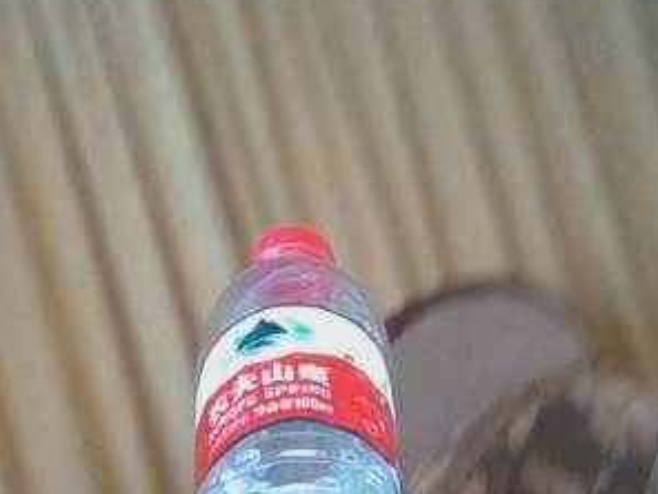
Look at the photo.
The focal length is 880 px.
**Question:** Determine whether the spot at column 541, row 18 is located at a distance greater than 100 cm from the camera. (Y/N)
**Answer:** Y.

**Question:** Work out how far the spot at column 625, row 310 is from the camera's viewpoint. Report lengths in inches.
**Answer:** 89.2 in.

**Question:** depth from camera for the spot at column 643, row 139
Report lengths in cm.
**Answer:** 226.0 cm.

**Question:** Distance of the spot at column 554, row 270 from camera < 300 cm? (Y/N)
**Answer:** Y.

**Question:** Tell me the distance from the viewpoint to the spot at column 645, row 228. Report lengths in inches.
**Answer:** 88.1 in.

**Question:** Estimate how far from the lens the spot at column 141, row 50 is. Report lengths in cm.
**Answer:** 209.9 cm.

